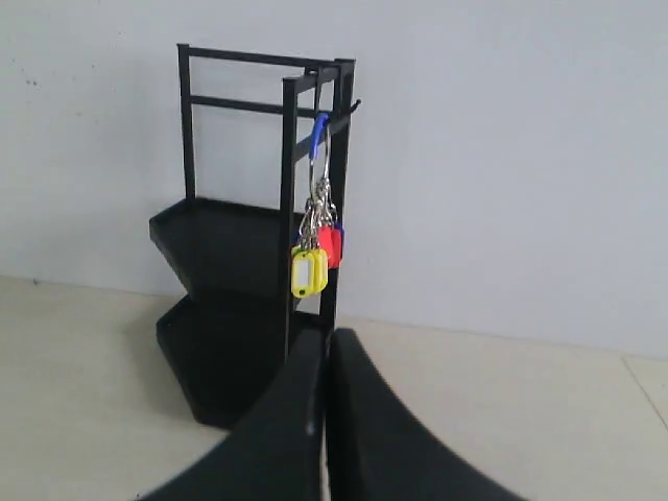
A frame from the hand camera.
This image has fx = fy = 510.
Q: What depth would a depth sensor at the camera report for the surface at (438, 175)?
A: 698 mm.
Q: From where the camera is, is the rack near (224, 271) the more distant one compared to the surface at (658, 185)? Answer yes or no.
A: No.
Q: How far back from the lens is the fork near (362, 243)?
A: This image doesn't seem to have a fork in it.
